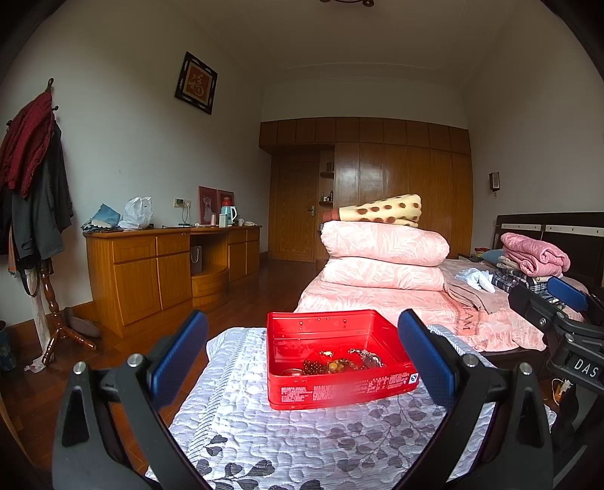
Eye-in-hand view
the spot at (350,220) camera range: 3.8 feet
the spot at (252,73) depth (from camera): 10.3 feet
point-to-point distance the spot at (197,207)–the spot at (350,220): 6.5 feet
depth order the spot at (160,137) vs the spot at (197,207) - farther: the spot at (197,207)
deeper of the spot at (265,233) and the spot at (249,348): the spot at (265,233)
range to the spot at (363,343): 1.7 feet
